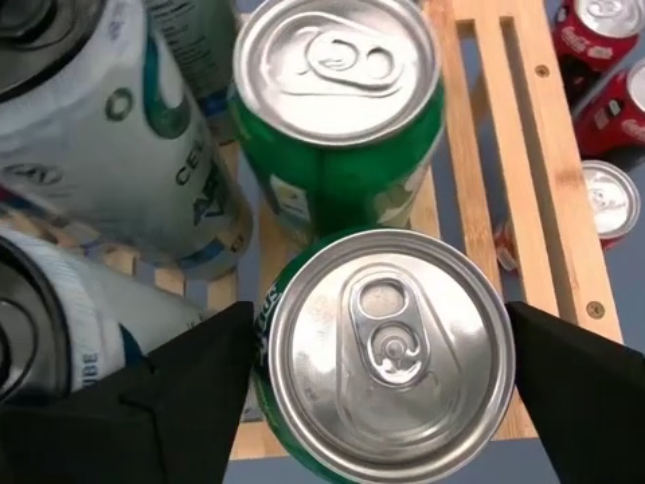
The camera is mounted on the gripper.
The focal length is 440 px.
Input: Estimate the camera's range to the surface at column 270, row 139.
A) 19 cm
B) 51 cm
C) 31 cm
D) 11 cm
Output: D
Input: How far does the surface at column 363, row 356 sit from the surface at column 544, row 214?
A) 6 cm
B) 11 cm
C) 4 cm
D) 19 cm
Output: D
Input: Farther one, the surface at column 8, row 105 or the surface at column 327, row 86?
A) the surface at column 327, row 86
B) the surface at column 8, row 105
Output: A
Input: I want the one farther from the camera, the surface at column 43, row 336 or the surface at column 363, row 356.
A) the surface at column 43, row 336
B) the surface at column 363, row 356
Output: B
